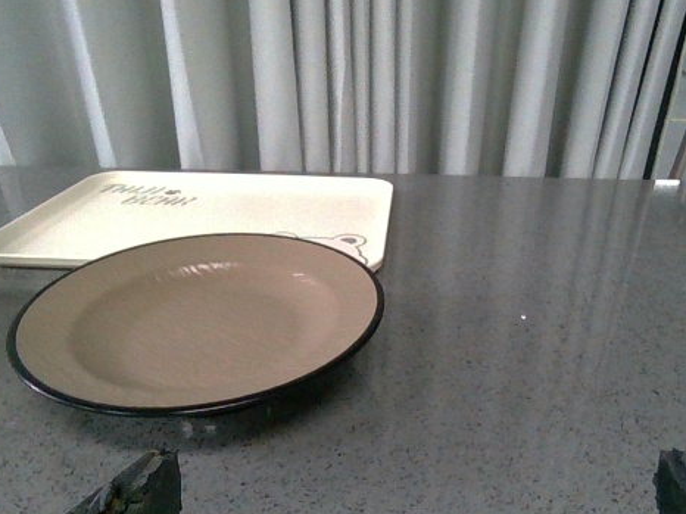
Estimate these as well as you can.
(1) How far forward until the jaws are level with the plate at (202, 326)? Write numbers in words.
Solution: Twenty-seven centimetres.
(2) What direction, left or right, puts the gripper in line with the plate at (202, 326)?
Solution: Left.
